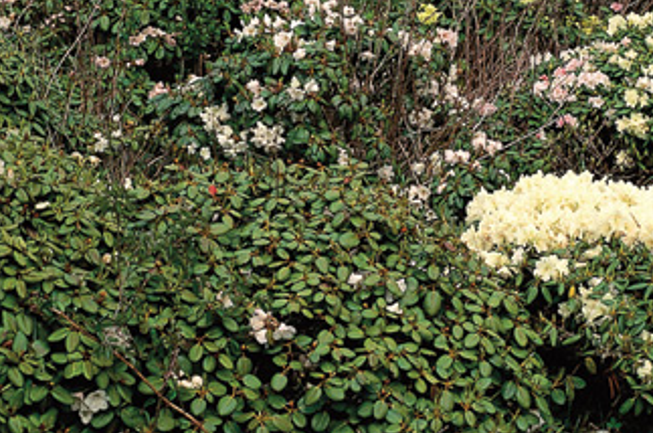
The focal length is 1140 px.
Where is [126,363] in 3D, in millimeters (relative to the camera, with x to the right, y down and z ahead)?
(-558, 409, 3215)

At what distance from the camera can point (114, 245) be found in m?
3.44

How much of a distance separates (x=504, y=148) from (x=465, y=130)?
22cm

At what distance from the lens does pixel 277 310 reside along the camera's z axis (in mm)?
3336

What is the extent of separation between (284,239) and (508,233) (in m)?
0.85

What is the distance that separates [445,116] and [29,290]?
2.68m

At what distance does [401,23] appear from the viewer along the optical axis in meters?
5.57

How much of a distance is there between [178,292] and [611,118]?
2940mm

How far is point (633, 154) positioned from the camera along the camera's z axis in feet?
18.2

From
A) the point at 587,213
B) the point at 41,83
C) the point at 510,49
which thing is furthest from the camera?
the point at 510,49

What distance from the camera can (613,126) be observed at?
5.73 m

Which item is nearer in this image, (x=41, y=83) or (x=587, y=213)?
(x=587, y=213)

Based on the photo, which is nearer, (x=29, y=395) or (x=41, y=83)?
(x=29, y=395)

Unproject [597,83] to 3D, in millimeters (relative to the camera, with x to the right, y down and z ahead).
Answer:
(1326, -648, 5500)

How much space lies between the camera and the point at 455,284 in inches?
141

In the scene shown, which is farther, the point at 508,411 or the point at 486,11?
the point at 486,11

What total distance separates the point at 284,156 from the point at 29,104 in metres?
1.09

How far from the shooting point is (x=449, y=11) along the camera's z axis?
21.9ft

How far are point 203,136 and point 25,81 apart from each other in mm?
782

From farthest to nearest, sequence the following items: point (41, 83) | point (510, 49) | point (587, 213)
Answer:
point (510, 49) > point (41, 83) > point (587, 213)

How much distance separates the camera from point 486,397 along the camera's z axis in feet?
11.4

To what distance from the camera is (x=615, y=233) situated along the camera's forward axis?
389cm

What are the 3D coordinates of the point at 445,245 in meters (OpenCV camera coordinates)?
(0.39, 0.10, 3.70)
